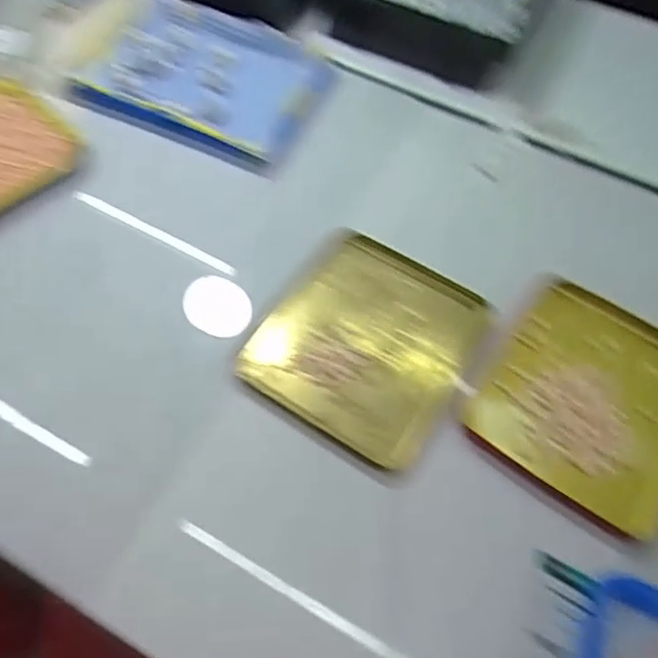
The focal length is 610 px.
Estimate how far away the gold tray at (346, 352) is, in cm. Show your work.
Opposite edges: (283, 295), (452, 401)
Real size: about 21.6 cm
Size in the image = sqrt((452 - 283)^2 + (401 - 295)^2) = 199 px
Distance = focal length * real size / size in the image = 610 * 21.6 / 199 = 66.2 cm
